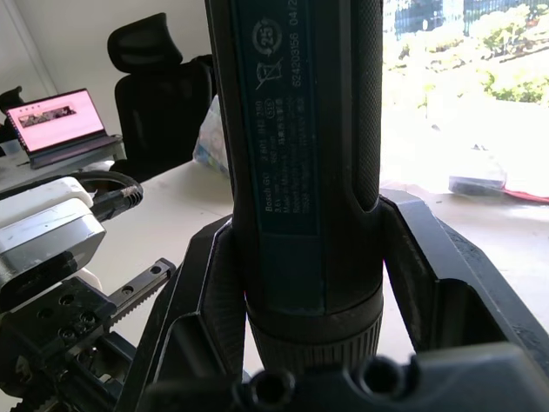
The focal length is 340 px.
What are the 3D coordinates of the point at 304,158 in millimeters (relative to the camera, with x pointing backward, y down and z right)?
(-67, -9, 6)

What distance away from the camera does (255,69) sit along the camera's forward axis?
0.209ft

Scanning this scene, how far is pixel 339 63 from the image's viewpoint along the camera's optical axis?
62 millimetres

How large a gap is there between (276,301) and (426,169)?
1.348 feet

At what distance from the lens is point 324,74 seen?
62 millimetres

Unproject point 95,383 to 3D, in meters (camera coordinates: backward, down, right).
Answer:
(-0.134, 0.071, -0.071)

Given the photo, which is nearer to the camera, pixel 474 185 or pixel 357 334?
pixel 357 334

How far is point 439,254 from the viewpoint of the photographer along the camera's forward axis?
63mm

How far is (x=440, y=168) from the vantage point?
1.394 ft

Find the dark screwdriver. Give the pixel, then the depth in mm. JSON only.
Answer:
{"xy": [302, 172], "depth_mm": 68}

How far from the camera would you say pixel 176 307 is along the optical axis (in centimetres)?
6.3

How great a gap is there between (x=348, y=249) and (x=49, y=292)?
0.136 m

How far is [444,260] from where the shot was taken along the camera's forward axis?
2.42 inches

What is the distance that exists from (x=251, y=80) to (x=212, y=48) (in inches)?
0.45

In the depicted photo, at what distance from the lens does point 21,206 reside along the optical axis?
107 mm

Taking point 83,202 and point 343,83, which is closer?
point 343,83

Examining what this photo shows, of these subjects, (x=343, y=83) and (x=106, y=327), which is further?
(x=106, y=327)

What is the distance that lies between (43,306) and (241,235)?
0.367ft
